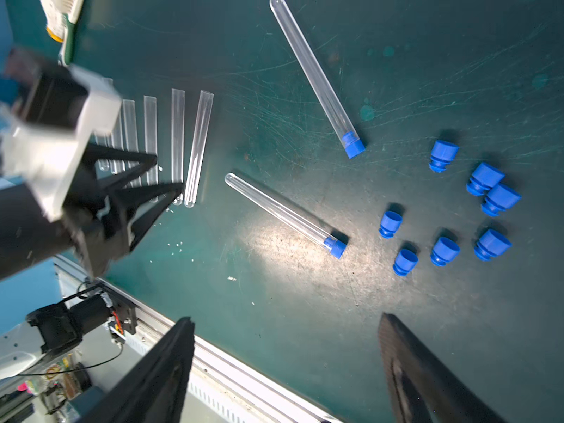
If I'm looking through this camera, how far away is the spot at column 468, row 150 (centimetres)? 17.7 cm
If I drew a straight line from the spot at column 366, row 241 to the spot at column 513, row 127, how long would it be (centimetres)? 13.3 cm
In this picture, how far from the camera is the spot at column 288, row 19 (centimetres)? 21.6 cm
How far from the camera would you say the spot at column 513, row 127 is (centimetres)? 16.2 cm
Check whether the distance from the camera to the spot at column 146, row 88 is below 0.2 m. no
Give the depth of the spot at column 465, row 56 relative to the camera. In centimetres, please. 16.5 cm
